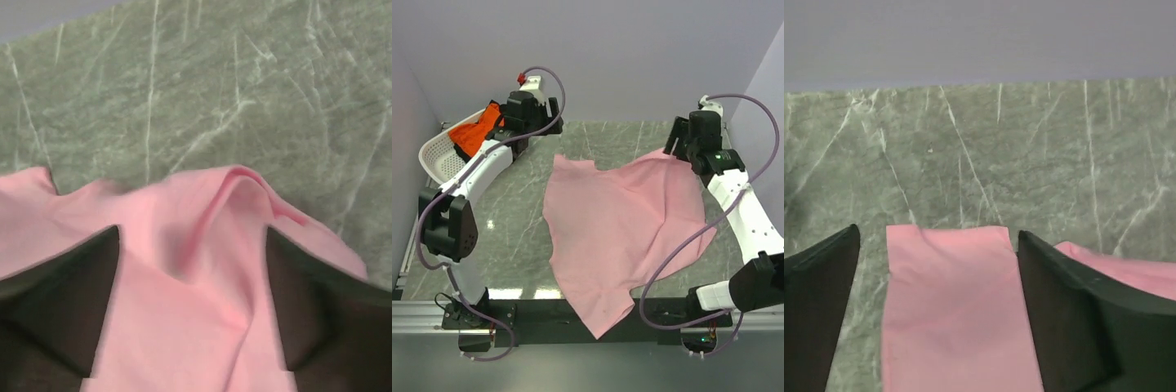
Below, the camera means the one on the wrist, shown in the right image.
What's the forward offset of the pink t-shirt at <952, 310> from the fingertips along the tool axis in m? 0.05 m
